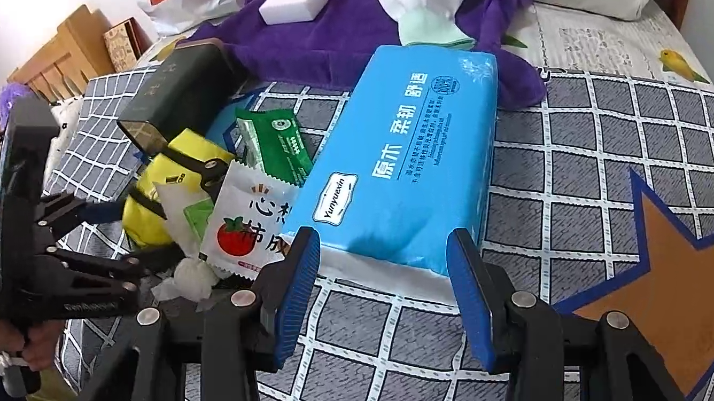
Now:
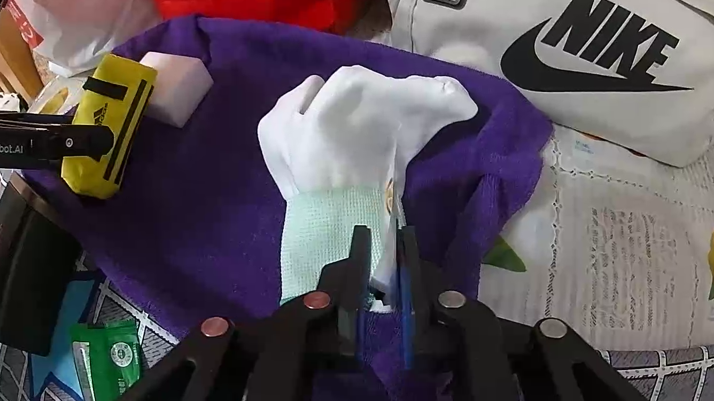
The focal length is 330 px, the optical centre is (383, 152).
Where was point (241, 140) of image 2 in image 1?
[358, 18]
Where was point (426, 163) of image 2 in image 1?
[463, 15]
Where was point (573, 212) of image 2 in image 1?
[549, 29]
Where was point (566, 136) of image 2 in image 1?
[541, 5]
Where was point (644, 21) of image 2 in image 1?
out of view
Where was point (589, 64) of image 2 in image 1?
out of view
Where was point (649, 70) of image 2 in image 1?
out of view
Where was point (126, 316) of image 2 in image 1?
[285, 102]
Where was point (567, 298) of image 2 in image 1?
[555, 58]
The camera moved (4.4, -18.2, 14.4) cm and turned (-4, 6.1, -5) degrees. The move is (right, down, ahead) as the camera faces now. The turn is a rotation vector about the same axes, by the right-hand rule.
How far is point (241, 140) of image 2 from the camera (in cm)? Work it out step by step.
In image 1: (358, 18)
Lens distortion: too large to triangulate
Depth by eye ≈ 21.1 cm
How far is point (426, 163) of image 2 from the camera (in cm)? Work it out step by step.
In image 1: (463, 15)
Lens distortion: too large to triangulate
Depth by eye ≈ 19.1 cm
